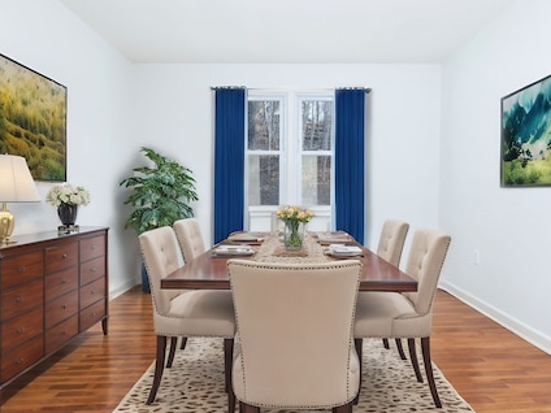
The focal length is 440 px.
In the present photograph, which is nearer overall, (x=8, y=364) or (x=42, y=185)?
(x=8, y=364)

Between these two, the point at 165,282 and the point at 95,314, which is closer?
the point at 165,282

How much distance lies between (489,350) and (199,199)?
3.65 metres

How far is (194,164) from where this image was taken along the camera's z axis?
5597mm

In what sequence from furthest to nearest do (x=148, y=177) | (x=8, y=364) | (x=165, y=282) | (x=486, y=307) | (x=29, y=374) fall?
(x=148, y=177) → (x=486, y=307) → (x=29, y=374) → (x=8, y=364) → (x=165, y=282)

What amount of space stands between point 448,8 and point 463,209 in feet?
6.86

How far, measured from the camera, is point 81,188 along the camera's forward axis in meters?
3.54

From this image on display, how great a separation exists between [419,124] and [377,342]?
10.2ft

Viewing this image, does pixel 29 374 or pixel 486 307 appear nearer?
pixel 29 374

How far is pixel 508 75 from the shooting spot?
383cm

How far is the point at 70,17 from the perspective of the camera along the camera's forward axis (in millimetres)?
4011

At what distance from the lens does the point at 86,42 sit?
170 inches

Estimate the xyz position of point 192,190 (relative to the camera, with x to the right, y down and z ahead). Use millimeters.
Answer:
(-1026, -202, 5577)

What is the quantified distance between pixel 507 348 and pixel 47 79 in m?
4.10

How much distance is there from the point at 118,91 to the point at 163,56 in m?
0.67

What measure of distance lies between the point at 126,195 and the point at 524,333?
4.33 meters

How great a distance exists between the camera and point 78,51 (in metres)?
4.16

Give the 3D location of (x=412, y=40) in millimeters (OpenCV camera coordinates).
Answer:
(1445, -1743, 4631)

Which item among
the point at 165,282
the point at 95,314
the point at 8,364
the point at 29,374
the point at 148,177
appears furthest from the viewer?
the point at 148,177

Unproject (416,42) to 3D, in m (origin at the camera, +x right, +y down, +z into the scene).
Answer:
(1.50, -1.75, 4.68)

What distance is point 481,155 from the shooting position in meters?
4.37

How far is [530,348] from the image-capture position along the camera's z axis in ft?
10.7

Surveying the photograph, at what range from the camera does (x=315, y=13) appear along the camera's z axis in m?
3.95
